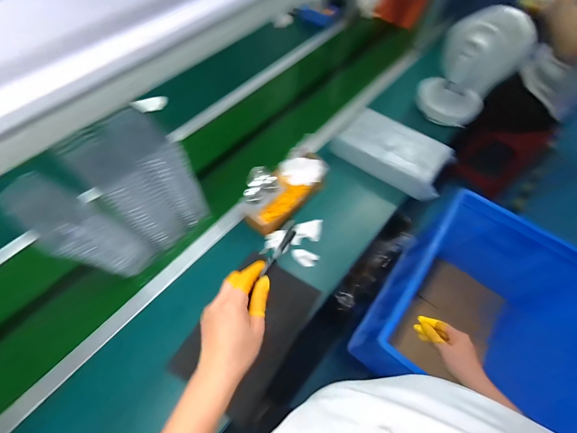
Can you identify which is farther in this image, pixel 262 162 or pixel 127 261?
pixel 262 162

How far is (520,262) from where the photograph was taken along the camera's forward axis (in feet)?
2.731

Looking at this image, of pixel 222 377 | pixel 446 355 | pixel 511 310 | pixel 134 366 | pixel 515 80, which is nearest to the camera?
pixel 222 377

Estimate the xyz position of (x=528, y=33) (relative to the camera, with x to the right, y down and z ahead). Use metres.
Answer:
(0.638, -0.488, 0.723)

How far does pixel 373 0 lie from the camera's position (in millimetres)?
1099

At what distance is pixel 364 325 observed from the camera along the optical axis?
82.7 centimetres

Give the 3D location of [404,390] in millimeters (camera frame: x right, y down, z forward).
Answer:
(131, 196, 307)

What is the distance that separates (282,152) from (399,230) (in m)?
0.499

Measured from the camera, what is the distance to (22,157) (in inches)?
13.53

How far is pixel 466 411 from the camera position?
0.269m

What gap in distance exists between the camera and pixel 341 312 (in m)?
0.853

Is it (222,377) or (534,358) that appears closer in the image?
(222,377)

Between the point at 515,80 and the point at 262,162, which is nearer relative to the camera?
the point at 262,162

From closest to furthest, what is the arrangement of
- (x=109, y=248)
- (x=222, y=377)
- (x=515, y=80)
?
(x=222, y=377) < (x=109, y=248) < (x=515, y=80)

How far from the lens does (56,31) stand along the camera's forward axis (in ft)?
1.267

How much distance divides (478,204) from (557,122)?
65.1 centimetres

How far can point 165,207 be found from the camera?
1.993 ft

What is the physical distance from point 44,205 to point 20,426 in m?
0.455

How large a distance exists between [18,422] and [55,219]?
0.423 metres

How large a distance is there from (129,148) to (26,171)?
0.547 feet

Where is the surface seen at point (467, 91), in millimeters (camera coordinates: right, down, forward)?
(586, -410, 892)

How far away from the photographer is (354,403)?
0.285 meters

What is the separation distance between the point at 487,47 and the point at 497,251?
58.5 centimetres
